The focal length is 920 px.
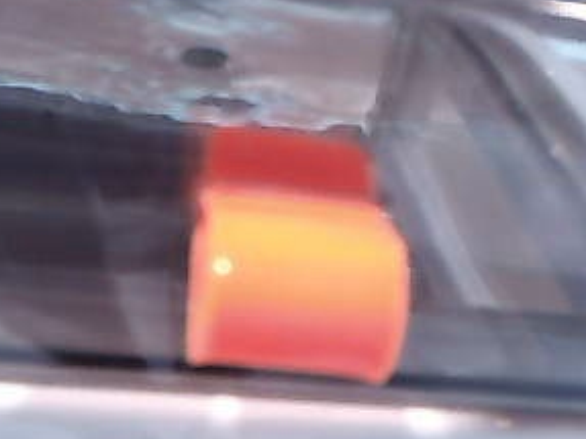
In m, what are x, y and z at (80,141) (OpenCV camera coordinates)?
(-0.019, -0.007, 0.083)

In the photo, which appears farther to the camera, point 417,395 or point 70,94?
point 417,395

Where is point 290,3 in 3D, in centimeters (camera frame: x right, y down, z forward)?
(0.0, -1.8, 7.7)

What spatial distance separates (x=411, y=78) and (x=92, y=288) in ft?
0.118

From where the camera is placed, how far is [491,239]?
98 millimetres

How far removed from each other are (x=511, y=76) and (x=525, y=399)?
0.040 m

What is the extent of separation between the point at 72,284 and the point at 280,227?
2.3 centimetres

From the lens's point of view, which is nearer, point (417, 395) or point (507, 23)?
point (507, 23)

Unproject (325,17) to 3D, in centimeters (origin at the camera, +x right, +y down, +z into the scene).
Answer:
(0.3, -1.7, 7.9)

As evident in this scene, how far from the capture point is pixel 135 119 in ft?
0.272

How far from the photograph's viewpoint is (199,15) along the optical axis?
77mm

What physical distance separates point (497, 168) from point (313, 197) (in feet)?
0.069

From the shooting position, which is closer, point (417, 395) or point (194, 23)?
point (194, 23)

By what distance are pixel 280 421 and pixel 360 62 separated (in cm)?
3.8

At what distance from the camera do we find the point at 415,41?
82 millimetres

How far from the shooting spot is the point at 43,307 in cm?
8.8

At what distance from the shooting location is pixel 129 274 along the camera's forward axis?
0.088 metres

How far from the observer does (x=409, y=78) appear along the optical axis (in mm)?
85

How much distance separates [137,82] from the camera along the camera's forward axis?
83 millimetres

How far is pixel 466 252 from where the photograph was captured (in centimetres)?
9.8

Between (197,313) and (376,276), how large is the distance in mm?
15
